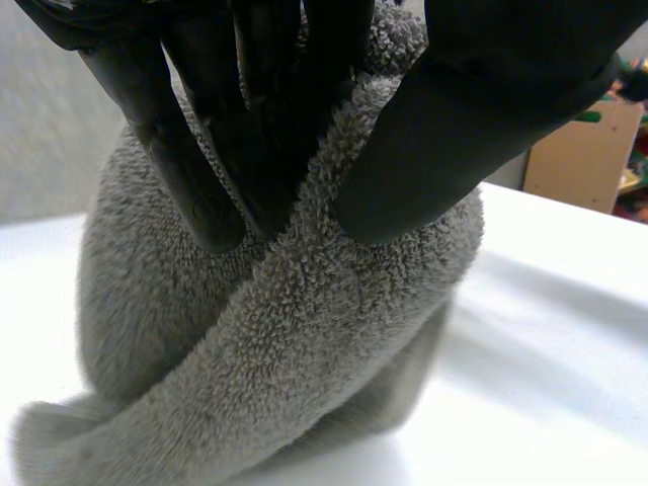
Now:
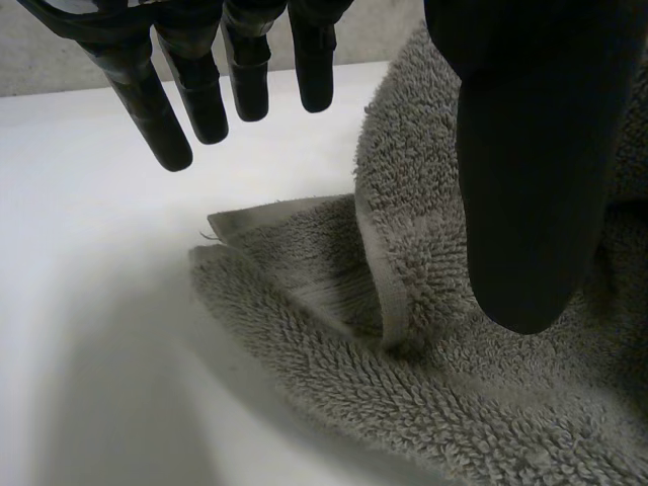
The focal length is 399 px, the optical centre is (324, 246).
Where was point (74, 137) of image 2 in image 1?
[29, 271]
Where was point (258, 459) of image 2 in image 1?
out of view
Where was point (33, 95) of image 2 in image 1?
[10, 226]
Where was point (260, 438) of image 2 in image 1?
out of view
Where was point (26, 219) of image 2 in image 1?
out of view
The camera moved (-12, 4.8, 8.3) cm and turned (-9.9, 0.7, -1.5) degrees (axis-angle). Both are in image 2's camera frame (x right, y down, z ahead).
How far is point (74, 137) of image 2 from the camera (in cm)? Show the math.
In image 1: (29, 271)
Lens distortion: small
Without the rotation = (29, 271) rotated by (9.9, -0.7, 1.5) degrees = (20, 194)
Parallax in y = 194 - 137 = 57 px
Pixels from centre = 194 - 246 = -52 px
Depth = (focal length · move down - pixels from centre · move ahead) / parallax = (399 · 4.8 - (-52) · 8.3) / 57 = (1915.2 - (-431.6)) / 57 = 2346.8 / 57 = 41.2 cm
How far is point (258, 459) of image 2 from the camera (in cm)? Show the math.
In image 1: out of view, so can't triangulate
Depth ≈ 18.1 cm
